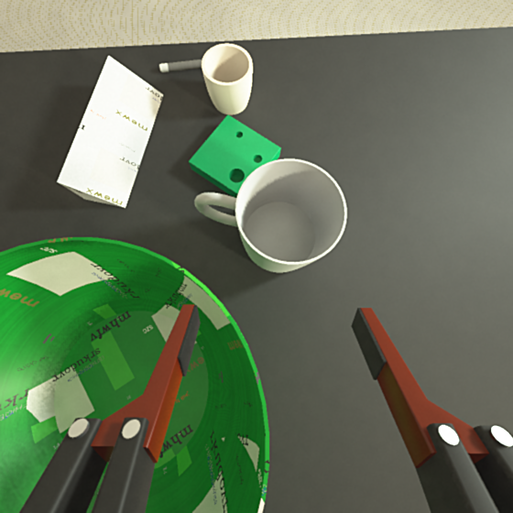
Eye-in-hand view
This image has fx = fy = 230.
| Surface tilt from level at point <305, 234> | 0 deg |
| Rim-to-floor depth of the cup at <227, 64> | 1.7 inches |
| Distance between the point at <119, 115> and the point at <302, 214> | 9.1 inches |
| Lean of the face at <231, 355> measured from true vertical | 32 deg |
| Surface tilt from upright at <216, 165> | 90 deg |
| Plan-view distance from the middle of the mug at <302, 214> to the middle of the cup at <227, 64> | 7.3 inches |
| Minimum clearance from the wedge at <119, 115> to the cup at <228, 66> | 2.4 inches |
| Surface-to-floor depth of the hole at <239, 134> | 0.2 inches |
